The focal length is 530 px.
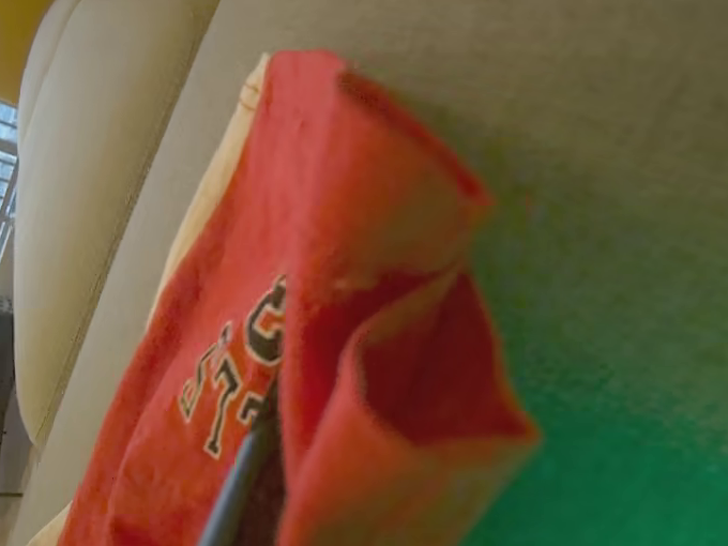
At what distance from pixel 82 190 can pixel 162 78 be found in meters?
0.170

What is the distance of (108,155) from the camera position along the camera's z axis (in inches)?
20.48

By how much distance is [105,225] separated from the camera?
52.1cm

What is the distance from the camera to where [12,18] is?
1880mm

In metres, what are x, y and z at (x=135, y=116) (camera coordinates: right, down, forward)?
(-0.225, -0.154, 0.500)

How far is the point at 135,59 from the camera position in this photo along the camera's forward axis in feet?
1.725

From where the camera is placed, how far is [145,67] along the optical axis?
0.496 m

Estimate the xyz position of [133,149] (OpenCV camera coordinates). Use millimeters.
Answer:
(-226, -121, 500)

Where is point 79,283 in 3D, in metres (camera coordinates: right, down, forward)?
(-0.299, 0.011, 0.537)

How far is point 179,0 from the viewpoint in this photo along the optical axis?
49.2cm

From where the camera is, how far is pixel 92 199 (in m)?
0.529

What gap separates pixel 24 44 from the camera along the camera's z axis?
76.50 inches

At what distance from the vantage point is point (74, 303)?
542 millimetres
